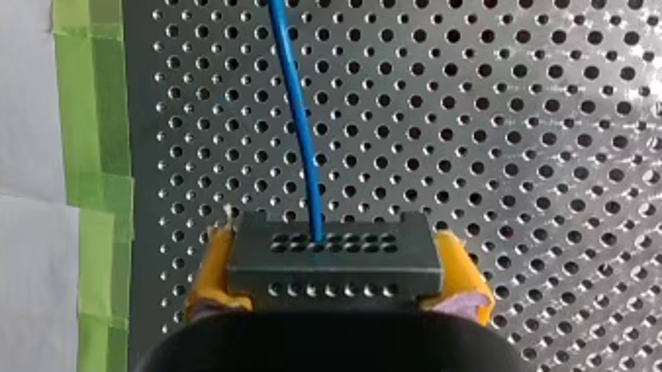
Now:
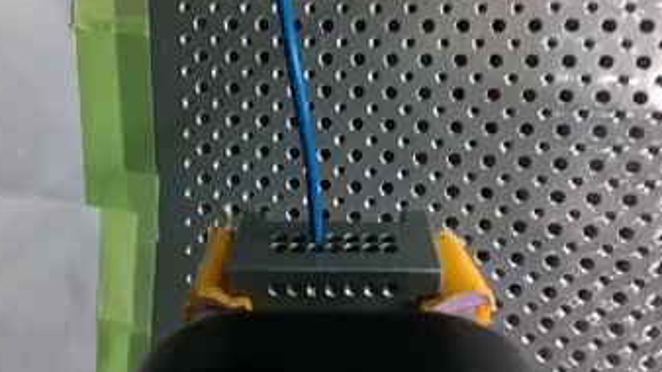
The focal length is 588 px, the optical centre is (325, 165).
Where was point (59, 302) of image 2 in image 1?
[41, 297]
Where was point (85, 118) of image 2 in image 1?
[63, 121]
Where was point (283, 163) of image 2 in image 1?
[251, 166]
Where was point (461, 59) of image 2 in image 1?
[419, 68]
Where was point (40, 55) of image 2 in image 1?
[20, 61]
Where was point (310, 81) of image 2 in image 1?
[278, 87]
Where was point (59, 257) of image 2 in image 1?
[40, 254]
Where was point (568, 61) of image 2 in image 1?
[521, 70]
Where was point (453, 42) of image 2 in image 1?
[410, 51]
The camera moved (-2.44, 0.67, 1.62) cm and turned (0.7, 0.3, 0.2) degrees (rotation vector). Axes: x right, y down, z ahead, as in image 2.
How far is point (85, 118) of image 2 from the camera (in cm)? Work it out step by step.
In image 1: (63, 121)
Lens distortion: small
Corrected for the turn = (63, 121) rotated by (-0.7, -0.3, -0.2) degrees = (59, 129)
Shift in x = 59 − 85 = -26 px
Pixels from centre = 59 − 325 = -266 px
Depth = (focal length × move right − pixels from centre × move ahead) / shift = (588 × (-2.44) − (-266) × 1.62) / (-26) = (-1434.72 − (-430.92)) / (-26) = -1003.8 / (-26) = 38.6 cm
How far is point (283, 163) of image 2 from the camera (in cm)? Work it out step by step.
In image 1: (251, 166)
Lens distortion: small
Corrected for the turn = (251, 166) rotated by (-0.7, -0.3, -0.2) degrees = (248, 173)
Shift in x = 248 − 283 = -35 px
Pixels from centre = 248 − 325 = -77 px
Depth = (focal length × move right − pixels from centre × move ahead) / shift = (588 × (-2.44) − (-77) × 1.62) / (-35) = (-1434.72 − (-124.74)) / (-35) = -1309.98 / (-35) = 37.4 cm
